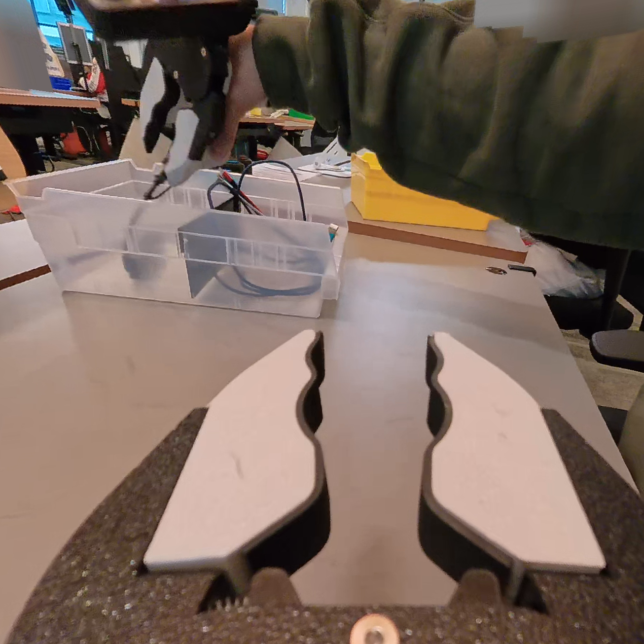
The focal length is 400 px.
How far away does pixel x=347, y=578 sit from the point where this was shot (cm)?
18.2 centimeters, roughly.

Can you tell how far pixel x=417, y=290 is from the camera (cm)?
I'd estimate 53.4 centimeters.

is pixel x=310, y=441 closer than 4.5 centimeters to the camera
no

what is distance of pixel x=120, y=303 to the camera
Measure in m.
Depth: 0.440 meters.

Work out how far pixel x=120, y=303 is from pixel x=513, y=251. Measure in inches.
Roughly 24.5 inches.

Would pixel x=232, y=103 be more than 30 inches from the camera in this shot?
no

